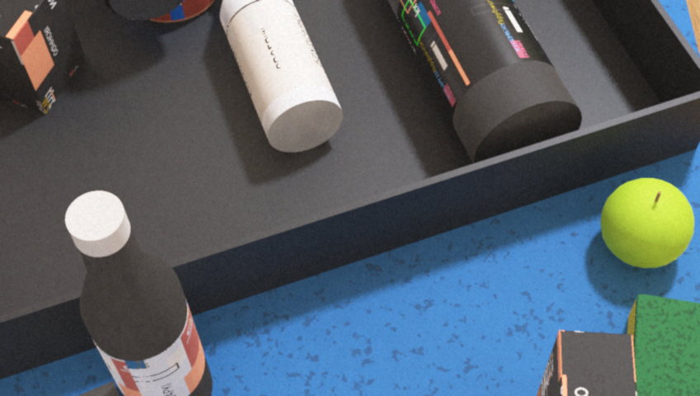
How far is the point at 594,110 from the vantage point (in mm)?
849

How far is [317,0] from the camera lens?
3.022ft

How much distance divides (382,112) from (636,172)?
20.7cm

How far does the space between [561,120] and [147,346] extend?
0.353 metres

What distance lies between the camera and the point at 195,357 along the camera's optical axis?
2.186ft

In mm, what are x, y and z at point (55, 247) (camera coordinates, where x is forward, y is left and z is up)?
(791, 223, -38)

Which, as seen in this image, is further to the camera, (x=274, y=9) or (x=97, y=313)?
(x=274, y=9)

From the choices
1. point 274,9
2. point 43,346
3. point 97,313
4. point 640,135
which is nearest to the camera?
point 97,313

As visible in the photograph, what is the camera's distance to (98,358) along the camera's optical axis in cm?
74.4

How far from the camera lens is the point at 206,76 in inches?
34.54

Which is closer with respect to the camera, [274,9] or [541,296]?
[541,296]

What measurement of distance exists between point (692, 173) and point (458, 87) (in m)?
0.201

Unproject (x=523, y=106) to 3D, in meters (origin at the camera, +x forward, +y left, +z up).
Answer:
(0.744, -0.124, 0.065)

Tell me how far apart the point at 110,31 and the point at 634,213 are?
0.470 meters

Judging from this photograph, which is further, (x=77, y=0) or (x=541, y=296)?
(x=77, y=0)

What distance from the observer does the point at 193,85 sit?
2.862 feet

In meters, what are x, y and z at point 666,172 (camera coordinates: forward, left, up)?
(0.819, -0.248, 0.020)

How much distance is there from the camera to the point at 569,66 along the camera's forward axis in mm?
875

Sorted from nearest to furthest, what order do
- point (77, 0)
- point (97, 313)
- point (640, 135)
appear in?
point (97, 313)
point (640, 135)
point (77, 0)

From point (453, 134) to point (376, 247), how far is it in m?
0.127

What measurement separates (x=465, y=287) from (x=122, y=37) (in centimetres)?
37.3

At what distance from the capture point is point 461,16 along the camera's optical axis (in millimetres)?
794

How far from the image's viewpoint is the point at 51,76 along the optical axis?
2.786ft
